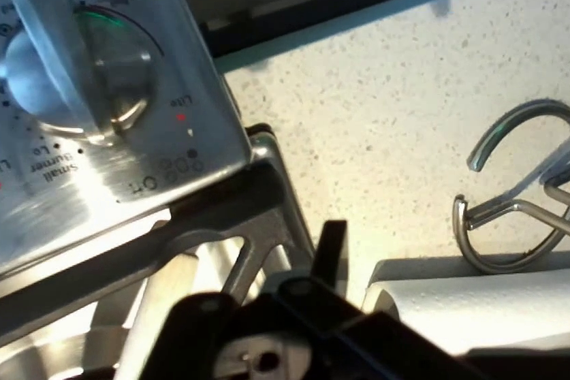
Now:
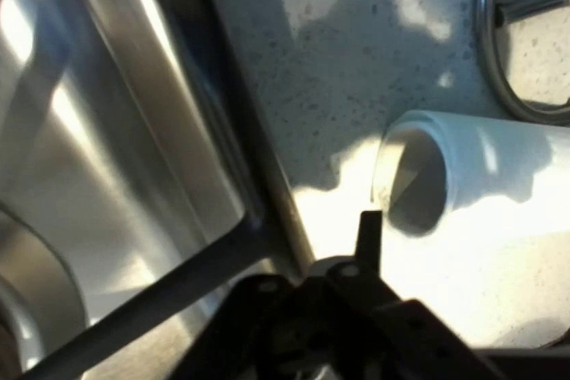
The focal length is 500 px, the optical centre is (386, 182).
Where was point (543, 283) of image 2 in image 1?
hidden
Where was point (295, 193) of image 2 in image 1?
hidden
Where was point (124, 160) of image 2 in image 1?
hidden
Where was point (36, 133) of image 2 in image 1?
hidden
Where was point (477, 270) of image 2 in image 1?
hidden
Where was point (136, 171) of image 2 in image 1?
hidden
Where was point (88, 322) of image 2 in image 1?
out of view
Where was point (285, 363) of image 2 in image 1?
on the gripper
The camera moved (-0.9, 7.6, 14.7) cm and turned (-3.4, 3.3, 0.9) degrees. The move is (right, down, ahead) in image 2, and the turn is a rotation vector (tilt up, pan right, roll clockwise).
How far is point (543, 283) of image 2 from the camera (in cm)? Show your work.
Same point in image 1: hidden, so can't triangulate
Depth ≈ 32.7 cm
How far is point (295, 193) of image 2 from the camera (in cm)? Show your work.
Same point in image 1: hidden, so can't triangulate
Depth ≈ 19.2 cm
